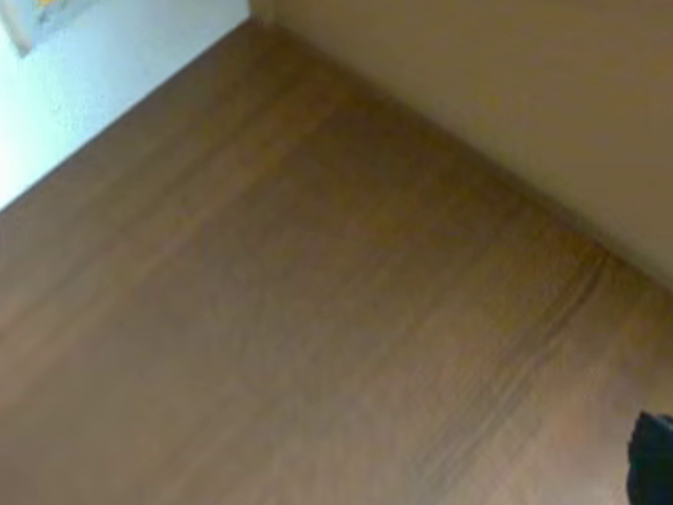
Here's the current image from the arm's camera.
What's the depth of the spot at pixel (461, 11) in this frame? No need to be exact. 21 in
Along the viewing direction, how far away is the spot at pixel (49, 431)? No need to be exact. 19 in
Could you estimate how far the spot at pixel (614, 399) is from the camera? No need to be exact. 20 in
